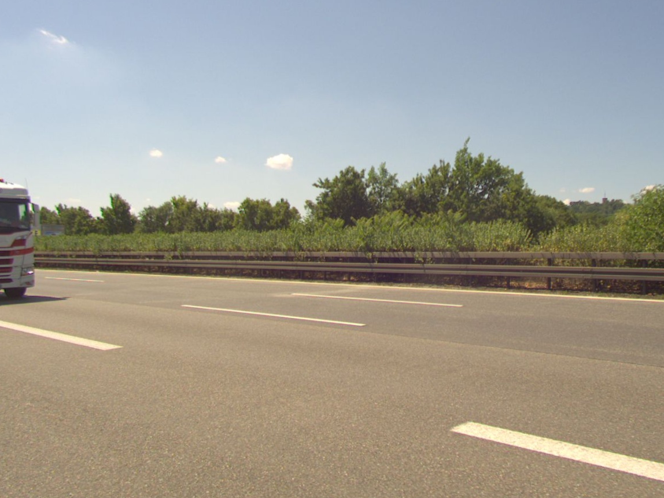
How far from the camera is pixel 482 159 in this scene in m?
43.8

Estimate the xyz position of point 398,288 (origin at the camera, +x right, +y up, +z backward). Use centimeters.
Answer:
(227, -127, -1929)

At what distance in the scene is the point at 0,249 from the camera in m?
19.5

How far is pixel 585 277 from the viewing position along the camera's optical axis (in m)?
15.4

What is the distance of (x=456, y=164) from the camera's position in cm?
4311

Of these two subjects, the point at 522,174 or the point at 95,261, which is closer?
the point at 95,261

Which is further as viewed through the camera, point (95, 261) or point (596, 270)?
point (95, 261)

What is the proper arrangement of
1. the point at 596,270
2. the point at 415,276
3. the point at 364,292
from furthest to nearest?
the point at 415,276 → the point at 364,292 → the point at 596,270

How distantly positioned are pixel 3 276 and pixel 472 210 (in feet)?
107

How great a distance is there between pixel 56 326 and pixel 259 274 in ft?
50.0

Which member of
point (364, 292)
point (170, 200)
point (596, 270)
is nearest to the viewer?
point (596, 270)

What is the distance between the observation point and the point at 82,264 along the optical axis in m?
36.5

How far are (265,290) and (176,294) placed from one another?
9.18ft

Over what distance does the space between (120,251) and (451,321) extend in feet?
90.0

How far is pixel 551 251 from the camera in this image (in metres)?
16.8

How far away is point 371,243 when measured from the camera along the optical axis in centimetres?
2132

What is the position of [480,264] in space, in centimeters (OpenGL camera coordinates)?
(537, -54, -2040)

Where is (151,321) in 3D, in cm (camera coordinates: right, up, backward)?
(-361, -141, -1201)

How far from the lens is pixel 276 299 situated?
53.2 ft

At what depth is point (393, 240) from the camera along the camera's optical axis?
20607 mm

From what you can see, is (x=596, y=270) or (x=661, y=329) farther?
(x=596, y=270)

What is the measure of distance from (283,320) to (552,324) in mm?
5196

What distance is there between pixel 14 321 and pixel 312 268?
12022 millimetres
